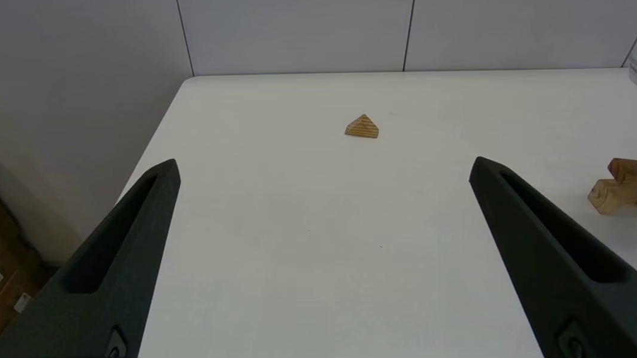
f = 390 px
### Distance of the arched building blocks at column 627, row 196 from the lens? I need it in cm. No need to be exact.
43

### Range to point column 391, row 224? I need it in cm. No need to be exact.
44

### how much deeper in the frame is point column 514, row 114 than point column 464, row 233
I need it in cm. No need to be exact.
19

### Does point column 224, row 201 appear deeper in the image than point column 242, row 147?
No

